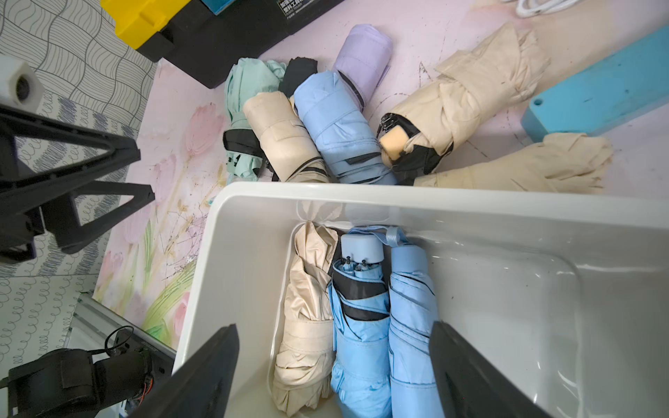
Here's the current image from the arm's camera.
Is distance camera to the spot at (69, 205) smaller than 0.47m? yes
Camera-to-spot at (145, 334) range, in meters? Leave out the unit. 0.424
Where along the depth axis is the spot at (385, 402), counting from the camera, in meters? Leave out the unit. 0.197
Range to the spot at (195, 184), in meters? Leave out the unit. 0.452
Can you measure the spot at (195, 184) to the spot at (69, 205), in meters? Leave out the unit. 0.247
